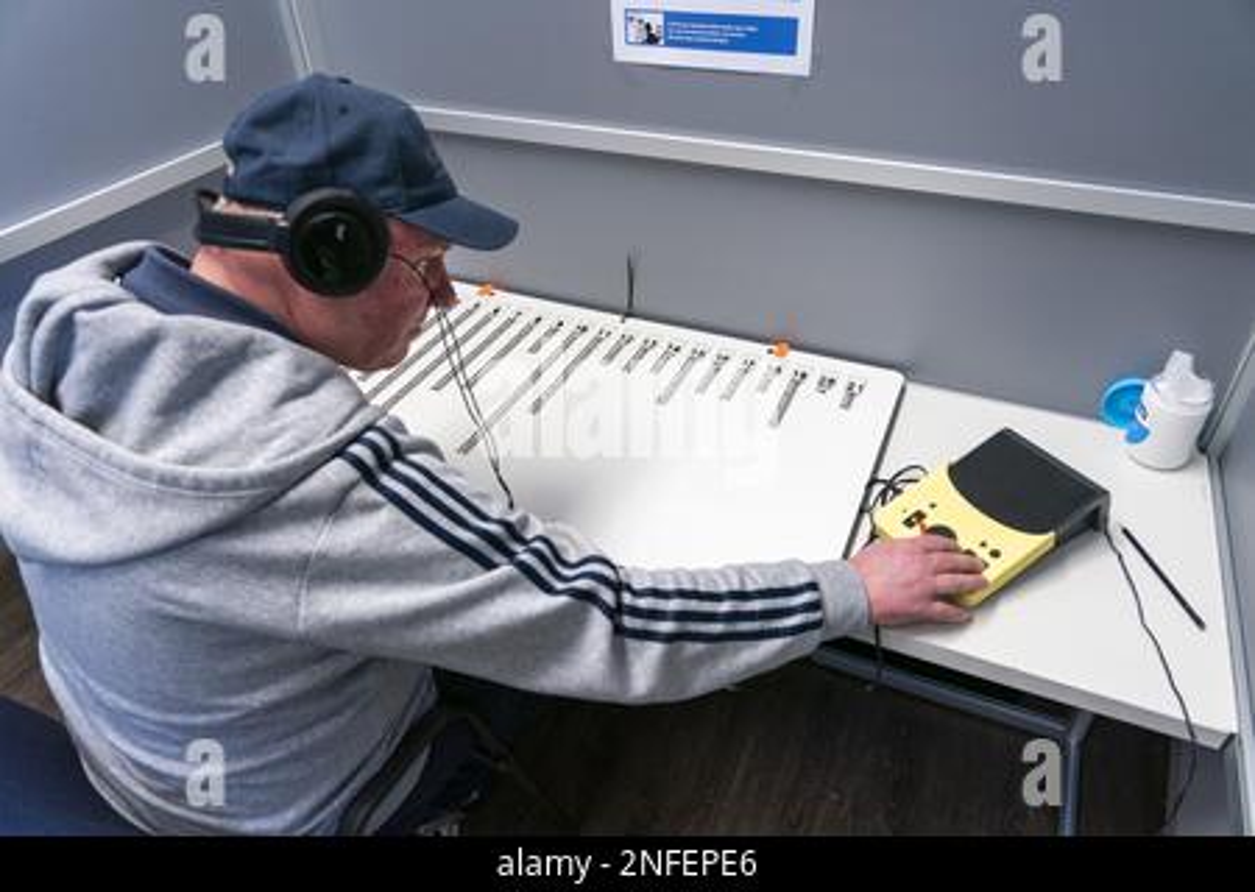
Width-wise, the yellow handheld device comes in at 164 mm.
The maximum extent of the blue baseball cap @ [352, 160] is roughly 270 mm.
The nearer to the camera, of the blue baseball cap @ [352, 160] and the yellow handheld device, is the blue baseball cap.
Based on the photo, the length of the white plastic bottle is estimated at 137 mm.
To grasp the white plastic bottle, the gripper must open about 77 mm.
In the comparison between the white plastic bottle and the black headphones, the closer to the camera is the black headphones.
